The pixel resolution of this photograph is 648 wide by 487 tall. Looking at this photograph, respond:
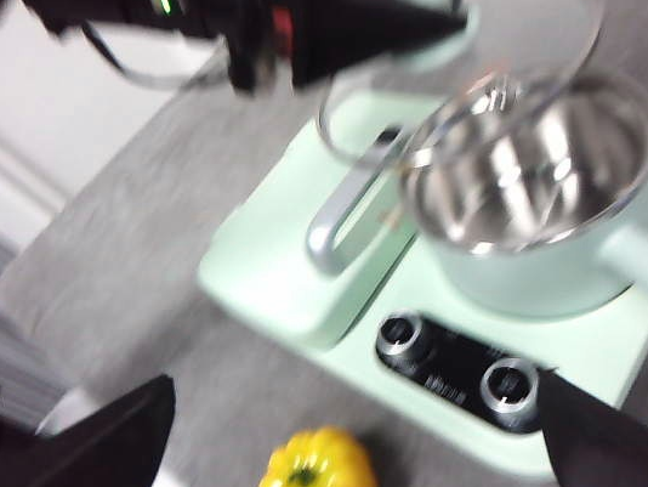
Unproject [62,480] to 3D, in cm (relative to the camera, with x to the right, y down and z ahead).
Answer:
(-3.9, 3.6, 8.5)

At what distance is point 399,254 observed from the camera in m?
0.435

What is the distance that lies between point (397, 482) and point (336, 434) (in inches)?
2.24

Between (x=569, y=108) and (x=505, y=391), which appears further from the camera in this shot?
(x=569, y=108)

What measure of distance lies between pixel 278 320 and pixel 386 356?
8.7 cm

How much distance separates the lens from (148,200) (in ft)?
2.522

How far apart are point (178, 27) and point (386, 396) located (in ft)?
0.848

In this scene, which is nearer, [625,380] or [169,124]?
[625,380]

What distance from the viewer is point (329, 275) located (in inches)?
16.00

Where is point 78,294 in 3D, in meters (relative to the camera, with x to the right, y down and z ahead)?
(-0.308, 0.065, 0.709)

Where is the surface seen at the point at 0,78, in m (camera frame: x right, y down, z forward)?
(-0.714, -0.365, 1.269)

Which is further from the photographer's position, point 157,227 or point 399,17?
point 157,227

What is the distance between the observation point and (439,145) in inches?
14.44

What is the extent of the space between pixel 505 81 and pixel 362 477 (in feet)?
0.928

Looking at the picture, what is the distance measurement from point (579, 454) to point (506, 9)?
1.444ft

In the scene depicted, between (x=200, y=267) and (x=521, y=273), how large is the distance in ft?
0.956

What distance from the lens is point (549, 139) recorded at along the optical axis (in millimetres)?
348

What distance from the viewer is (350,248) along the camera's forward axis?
411 millimetres

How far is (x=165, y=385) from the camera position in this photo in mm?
121

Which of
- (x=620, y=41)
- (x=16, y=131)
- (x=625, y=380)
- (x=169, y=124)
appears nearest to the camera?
(x=625, y=380)

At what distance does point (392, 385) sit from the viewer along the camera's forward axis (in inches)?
14.62

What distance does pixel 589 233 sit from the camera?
0.285 meters

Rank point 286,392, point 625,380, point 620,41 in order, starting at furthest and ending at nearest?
point 620,41
point 286,392
point 625,380
